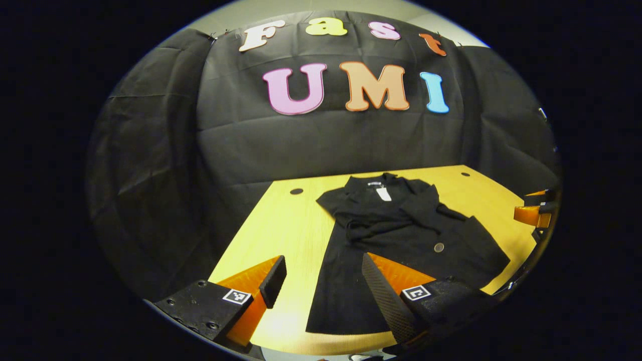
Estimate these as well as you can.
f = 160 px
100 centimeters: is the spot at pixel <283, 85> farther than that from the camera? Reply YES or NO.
NO

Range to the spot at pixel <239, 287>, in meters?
0.069 meters

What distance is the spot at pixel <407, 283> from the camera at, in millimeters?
71 millimeters

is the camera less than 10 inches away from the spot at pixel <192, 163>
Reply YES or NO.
NO

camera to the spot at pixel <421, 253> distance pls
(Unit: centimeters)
22.5 centimeters

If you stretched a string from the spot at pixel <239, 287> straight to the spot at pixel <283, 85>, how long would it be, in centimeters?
78.4 centimeters

